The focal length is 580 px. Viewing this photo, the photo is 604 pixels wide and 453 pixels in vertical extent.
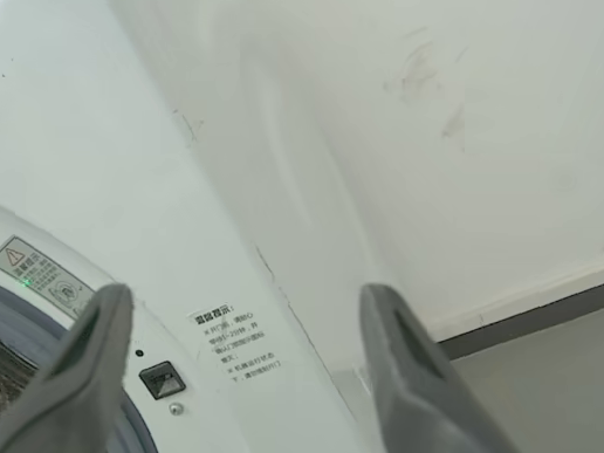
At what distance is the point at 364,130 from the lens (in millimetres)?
899

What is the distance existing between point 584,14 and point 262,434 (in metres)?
0.747

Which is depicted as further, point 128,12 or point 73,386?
point 128,12

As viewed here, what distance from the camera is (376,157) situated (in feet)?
2.993

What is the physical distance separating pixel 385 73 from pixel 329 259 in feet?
1.606

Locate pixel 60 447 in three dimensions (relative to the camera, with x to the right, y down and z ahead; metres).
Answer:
(-0.033, 0.030, 0.074)

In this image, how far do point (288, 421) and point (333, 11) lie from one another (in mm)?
666

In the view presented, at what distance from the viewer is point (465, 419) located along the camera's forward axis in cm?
8.2

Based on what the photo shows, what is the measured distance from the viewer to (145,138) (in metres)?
0.267

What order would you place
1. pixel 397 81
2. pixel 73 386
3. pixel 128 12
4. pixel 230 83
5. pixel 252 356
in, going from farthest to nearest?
pixel 397 81 > pixel 230 83 > pixel 252 356 > pixel 128 12 > pixel 73 386

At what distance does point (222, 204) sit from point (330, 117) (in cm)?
64.1

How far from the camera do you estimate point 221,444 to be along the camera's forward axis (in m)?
0.358

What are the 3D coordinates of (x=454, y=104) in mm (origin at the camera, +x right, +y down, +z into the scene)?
(218, -174, 874)

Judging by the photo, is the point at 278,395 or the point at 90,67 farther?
the point at 278,395

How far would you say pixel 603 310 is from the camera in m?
0.955

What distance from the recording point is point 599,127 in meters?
0.865

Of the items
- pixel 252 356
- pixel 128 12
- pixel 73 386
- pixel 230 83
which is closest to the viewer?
pixel 73 386

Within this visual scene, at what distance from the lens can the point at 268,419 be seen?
32.6 centimetres

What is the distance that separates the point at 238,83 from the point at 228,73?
0.75 inches

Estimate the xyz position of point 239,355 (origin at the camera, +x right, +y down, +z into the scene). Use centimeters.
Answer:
(-3.4, 7.1, 31.0)

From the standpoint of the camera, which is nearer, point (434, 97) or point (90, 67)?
point (90, 67)

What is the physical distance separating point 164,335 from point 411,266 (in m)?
0.691

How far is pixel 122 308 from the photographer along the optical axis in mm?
101
